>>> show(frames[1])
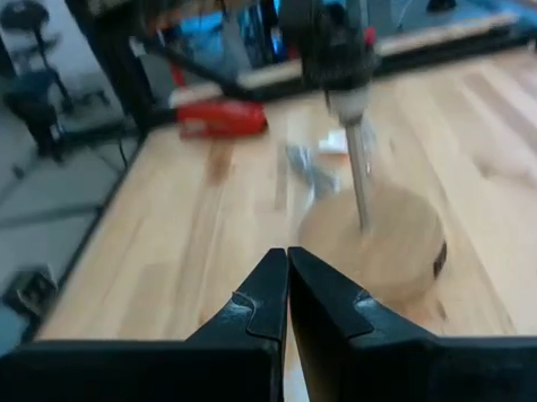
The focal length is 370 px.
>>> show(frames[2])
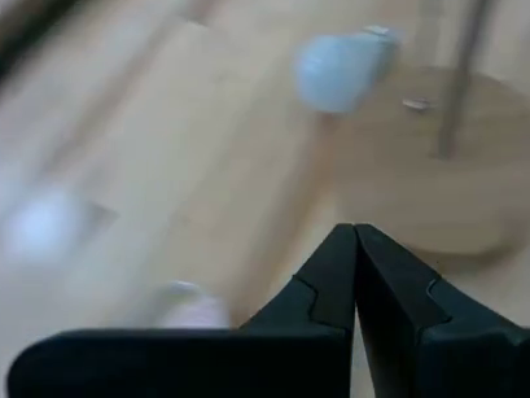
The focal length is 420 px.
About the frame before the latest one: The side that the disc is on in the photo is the right.
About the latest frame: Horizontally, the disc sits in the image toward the right.
